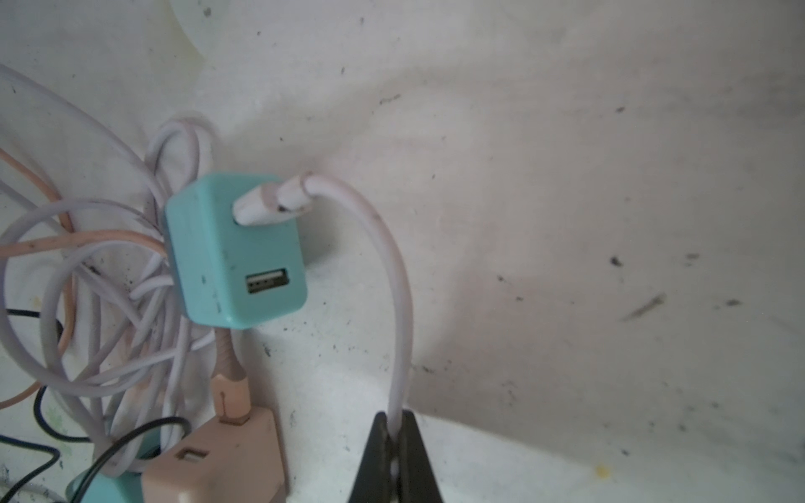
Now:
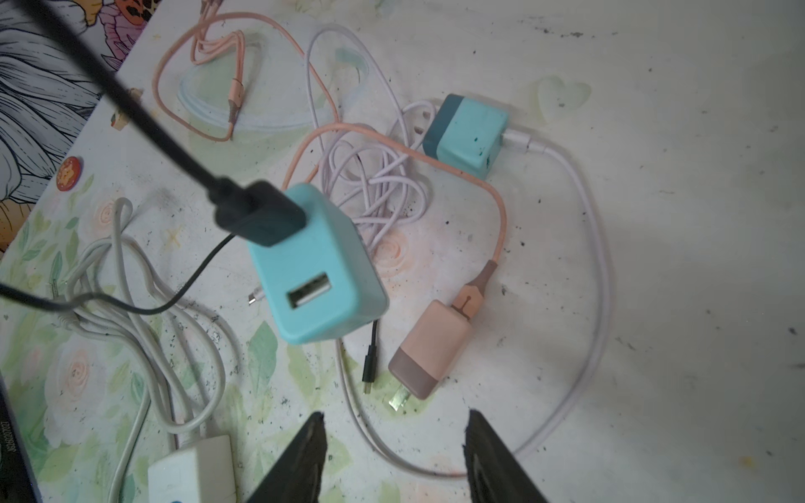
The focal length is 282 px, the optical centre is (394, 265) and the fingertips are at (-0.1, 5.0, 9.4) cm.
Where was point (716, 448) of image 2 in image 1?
[564, 465]
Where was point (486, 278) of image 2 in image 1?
[228, 353]
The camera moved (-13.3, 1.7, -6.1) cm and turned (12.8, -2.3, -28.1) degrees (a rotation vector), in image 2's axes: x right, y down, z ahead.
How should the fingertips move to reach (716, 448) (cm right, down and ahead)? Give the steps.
Match in image 1: (564, 465)
Lens distortion: small
With the camera's turn undone = (564, 465) rotated by (-12.8, 2.3, 28.1) degrees = (460, 669)
Disparity in x = 460 − 716 = -256 px
Pixels from centre = 460 − 394 = 66 px
Depth = (focal length × move right − pixels from centre × move ahead) / disparity = (282 × (-13.3) − 66 × (-6.1)) / (-256) = (-3750.6 − (-402.6)) / (-256) = -3348 / (-256) = 13.1 cm
Right of the camera ≈ 15.1 cm
Down from the camera ≈ 7.9 cm
Offset = (right, down, depth) − fingertips = (15.1, 7.9, 13.1) − (-0.1, 5.0, 9.4) = (15.2, 2.9, 3.7) cm
Is that point where the fingertips would close? no
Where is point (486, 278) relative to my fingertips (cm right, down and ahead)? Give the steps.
Match in image 1: (228, 353)
Lens distortion: small
With the camera's turn undone = (228, 353) rotated by (-12.8, 2.3, 28.1) degrees = (195, 329)
Disparity in x = 195 − 486 = -291 px
Pixels from centre = 195 − 394 = -199 px
Depth = (focal length × move right − pixels from centre × move ahead) / disparity = (282 × (-13.3) − (-199) × (-6.1)) / (-291) = (-3750.6 − 1213.9) / (-291) = -4964.5 / (-291) = 17.1 cm
Right of the camera = (x − centre x) × depth / focal length = (486 − 394) × 17.1 / 282 = 5.6 cm
Down from the camera = (y − centre y) × depth / focal length = (278 − 265) × 17.1 / 282 = 0.8 cm
Offset = (right, down, depth) − fingertips = (5.6, 0.8, 17.1) − (-0.1, 5.0, 9.4) = (5.7, -4.2, 7.7) cm
Is that point where the fingertips would close? no
